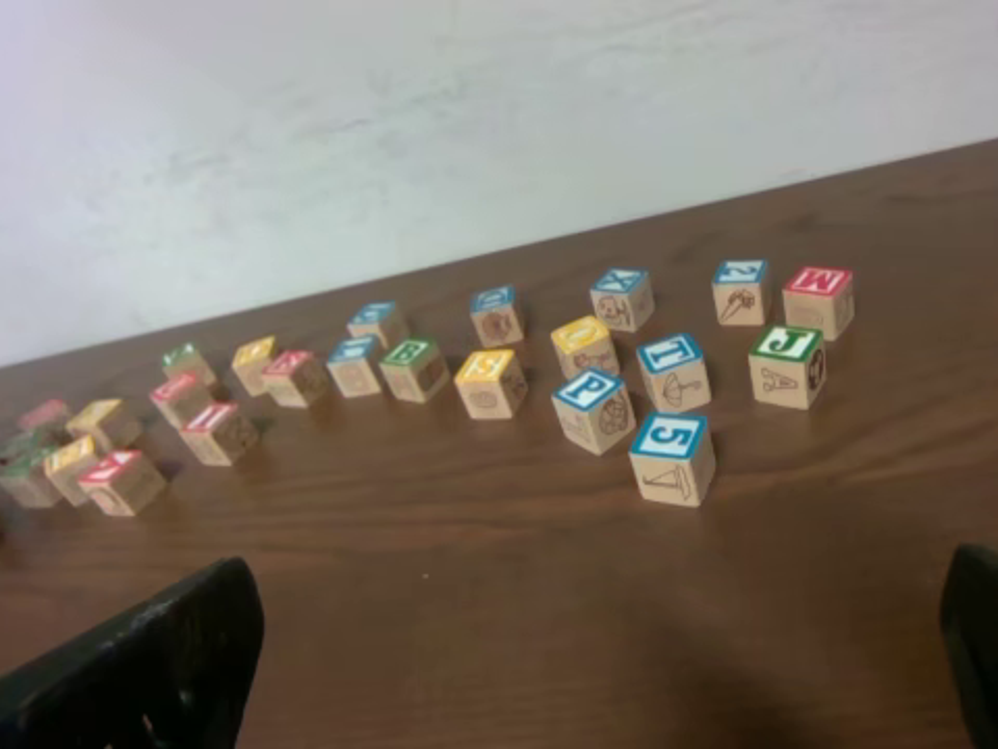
If the hand keeps moving straight where it points, how far until the fingertips are level with the block located at 670,448? A rough figure will do.
around 0.19 m
Measure the sideways offset of the block located at 670,448 from the jaws. A rough figure will do.
0.04 m right
If the gripper moves 0.2 m in the direction it points, is it still short of the red-rimmed cube located at 121,485, or not? True or false?
true
The gripper needs to line up with the red-rimmed cube located at 121,485; what side-to-side move does that take? A rough figure will do.
0.29 m left
